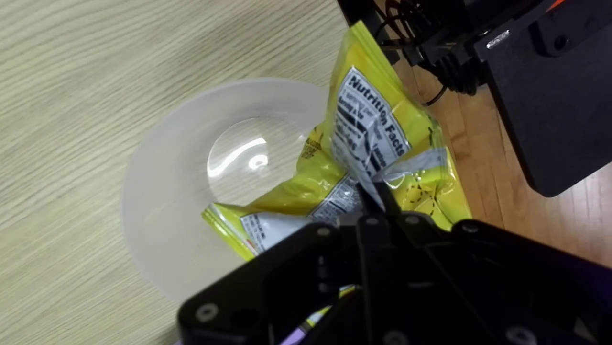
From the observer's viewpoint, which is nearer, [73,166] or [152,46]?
[152,46]

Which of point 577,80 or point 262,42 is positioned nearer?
point 262,42

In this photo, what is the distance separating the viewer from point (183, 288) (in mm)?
276

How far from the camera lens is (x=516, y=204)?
4.341 feet

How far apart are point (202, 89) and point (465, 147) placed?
109.7 cm

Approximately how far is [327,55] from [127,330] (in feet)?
1.163

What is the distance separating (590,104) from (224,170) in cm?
36.1

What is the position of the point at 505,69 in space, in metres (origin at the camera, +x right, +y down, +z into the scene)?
(0.176, -0.089, 0.313)

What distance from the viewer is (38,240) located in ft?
1.060

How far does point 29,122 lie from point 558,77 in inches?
18.18

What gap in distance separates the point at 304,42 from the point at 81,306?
13.49 inches

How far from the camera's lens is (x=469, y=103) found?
3.735 ft

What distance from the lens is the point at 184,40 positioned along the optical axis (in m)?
0.280

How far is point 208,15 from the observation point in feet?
0.904

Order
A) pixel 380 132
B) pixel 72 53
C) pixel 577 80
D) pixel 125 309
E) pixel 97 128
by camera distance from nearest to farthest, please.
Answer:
pixel 380 132, pixel 72 53, pixel 97 128, pixel 577 80, pixel 125 309

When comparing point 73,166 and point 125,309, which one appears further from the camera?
point 125,309

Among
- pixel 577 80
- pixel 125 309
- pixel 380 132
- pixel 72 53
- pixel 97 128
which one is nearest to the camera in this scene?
pixel 380 132

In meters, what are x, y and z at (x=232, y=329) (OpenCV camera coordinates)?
(-0.018, 0.037, 0.080)

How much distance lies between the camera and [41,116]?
0.284 m

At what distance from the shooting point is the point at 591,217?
4.647ft

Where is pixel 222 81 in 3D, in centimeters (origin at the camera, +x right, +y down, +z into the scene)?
(-7.4, -7.4, 29.7)

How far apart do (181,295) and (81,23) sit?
0.220 m

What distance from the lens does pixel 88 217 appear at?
1.059 feet
